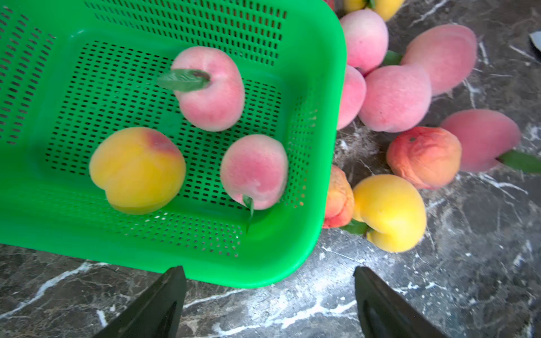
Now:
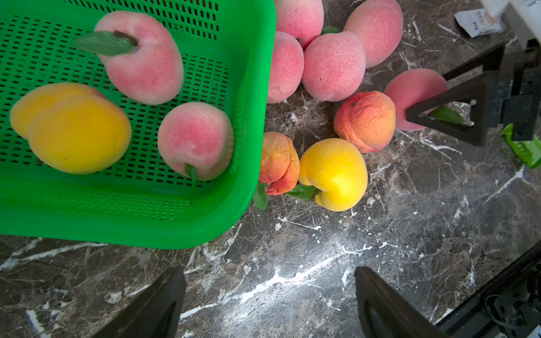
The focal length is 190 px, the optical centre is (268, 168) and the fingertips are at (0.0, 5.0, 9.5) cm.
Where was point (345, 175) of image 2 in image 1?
[406, 220]
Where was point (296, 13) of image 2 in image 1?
[360, 45]
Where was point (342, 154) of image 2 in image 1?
[403, 197]
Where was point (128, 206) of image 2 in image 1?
[189, 235]
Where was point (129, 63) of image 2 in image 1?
[202, 99]
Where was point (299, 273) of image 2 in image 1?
[341, 305]
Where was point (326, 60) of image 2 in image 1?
[390, 95]
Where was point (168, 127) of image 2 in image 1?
[234, 163]
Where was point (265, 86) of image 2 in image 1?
[332, 129]
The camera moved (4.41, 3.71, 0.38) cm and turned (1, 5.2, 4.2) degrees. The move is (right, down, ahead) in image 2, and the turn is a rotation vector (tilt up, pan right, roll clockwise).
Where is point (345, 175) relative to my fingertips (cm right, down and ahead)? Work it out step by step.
Match in image 1: (406, 220)
Lens distortion: small
Corrected for the turn = (406, 220) rotated by (-1, -5.2, -4.2) degrees = (385, 211)
Disparity in x = 385 - 345 = 40 px
Pixels from centre = 385 - 268 = 117 px
Depth = (focal length * move right - pixels from centre * move ahead) / disparity = (190 * 4.41 - 117 * 0.38) / 40 = (837.9 - 44.46) / 40 = 793.44 / 40 = 19.8 cm
Right of the camera = (x - centre x) * depth / focal length = (345 - 268) * 19.8 / 190 = 8.0 cm
Down from the camera = (y - centre y) * depth / focal length = (175 - 168) * 19.8 / 190 = 0.7 cm
From the fingertips = (right, down, depth) - fingertips = (8.0, 0.7, 19.8) - (0.0, 5.0, 9.5) = (8.0, -4.3, 10.3) cm
Would the fingertips close on that exact spot? no
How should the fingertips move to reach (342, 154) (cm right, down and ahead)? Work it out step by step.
Match in image 1: (403, 197)
Lens distortion: small
Corrected for the turn = (403, 197) rotated by (-1, -5.2, -4.2) degrees = (381, 190)
Disparity in x = 381 - 342 = 39 px
Pixels from centre = 381 - 268 = 113 px
Depth = (focal length * move right - pixels from centre * move ahead) / disparity = (190 * 4.41 - 113 * 0.38) / 39 = (837.9 - 42.94) / 39 = 794.96 / 39 = 20.4 cm
Right of the camera = (x - centre x) * depth / focal length = (342 - 268) * 20.4 / 190 = 7.9 cm
Down from the camera = (y - centre y) * depth / focal length = (154 - 168) * 20.4 / 190 = -1.5 cm
From the fingertips = (right, down, depth) - fingertips = (7.9, -1.5, 20.4) - (0.0, 5.0, 9.5) = (7.9, -6.5, 10.9) cm
Would the fingertips close on that exact spot? no
